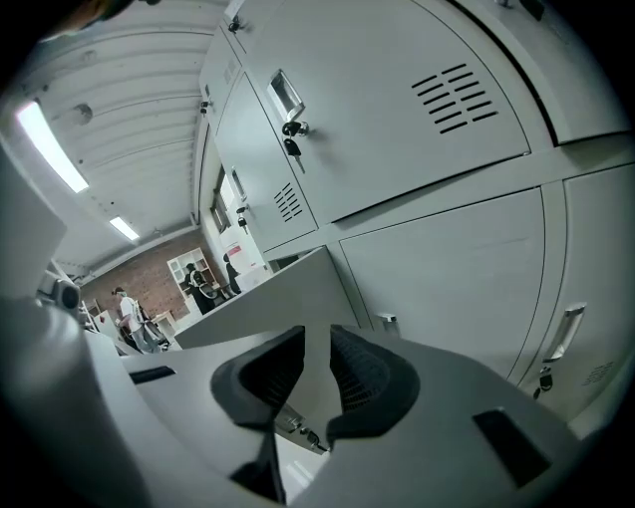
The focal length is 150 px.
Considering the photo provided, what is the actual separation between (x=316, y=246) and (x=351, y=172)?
5.82 inches

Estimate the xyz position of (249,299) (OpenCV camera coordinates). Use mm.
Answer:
(-85, 57, 174)

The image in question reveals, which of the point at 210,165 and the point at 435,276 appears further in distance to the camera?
the point at 210,165

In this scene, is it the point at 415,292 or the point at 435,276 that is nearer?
the point at 435,276

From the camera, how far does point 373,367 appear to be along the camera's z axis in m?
0.068

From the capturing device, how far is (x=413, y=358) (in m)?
0.063

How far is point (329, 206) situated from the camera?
0.690 feet

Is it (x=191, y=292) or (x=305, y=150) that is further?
(x=191, y=292)

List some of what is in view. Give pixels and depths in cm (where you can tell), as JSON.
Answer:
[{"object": "key", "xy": [289, 143], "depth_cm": 16.2}, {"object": "open door", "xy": [278, 292], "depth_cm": 20.1}, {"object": "recessed handle", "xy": [286, 95]}]

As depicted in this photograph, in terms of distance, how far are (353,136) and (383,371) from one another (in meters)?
0.212

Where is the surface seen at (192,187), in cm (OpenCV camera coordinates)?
(-254.0, -135.2, 237.6)

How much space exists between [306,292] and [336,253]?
0.082m

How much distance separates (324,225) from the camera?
246mm

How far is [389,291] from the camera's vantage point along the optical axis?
213 millimetres

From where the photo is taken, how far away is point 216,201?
114.10 inches

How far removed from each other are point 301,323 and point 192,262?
15.165ft

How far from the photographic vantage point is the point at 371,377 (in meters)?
0.067

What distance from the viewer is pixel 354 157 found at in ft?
0.516
